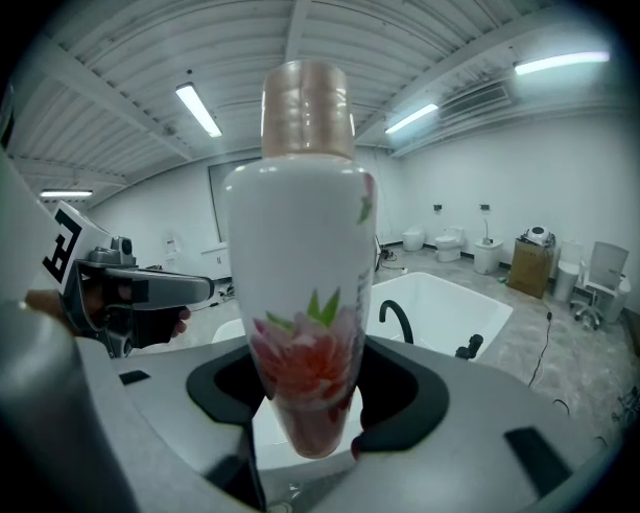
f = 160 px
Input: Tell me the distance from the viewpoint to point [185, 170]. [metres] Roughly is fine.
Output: roughly 2.74 metres
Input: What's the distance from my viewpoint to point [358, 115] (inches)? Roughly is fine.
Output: roughly 95 inches
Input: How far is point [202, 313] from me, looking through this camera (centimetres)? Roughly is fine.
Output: roughly 198 centimetres
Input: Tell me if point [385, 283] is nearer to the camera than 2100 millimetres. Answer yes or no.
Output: yes
